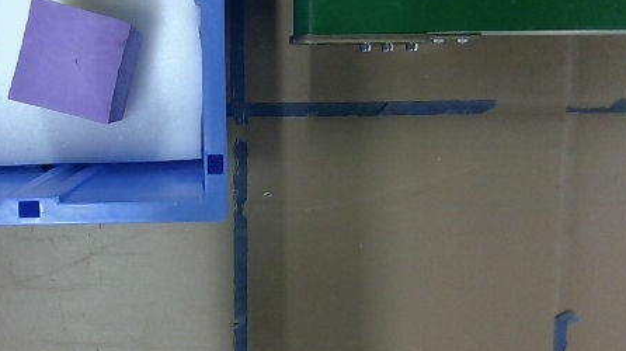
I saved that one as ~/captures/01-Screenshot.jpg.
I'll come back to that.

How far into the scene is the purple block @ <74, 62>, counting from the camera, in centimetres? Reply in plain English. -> Maybe 37.0 cm.
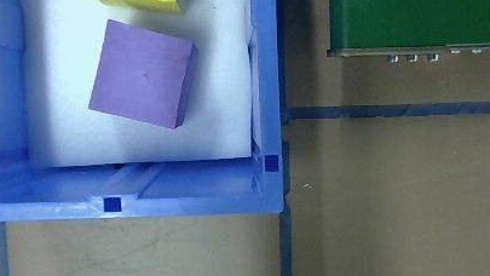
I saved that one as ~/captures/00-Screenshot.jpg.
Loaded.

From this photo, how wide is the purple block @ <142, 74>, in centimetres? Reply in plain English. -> My estimate is 5.9 cm.
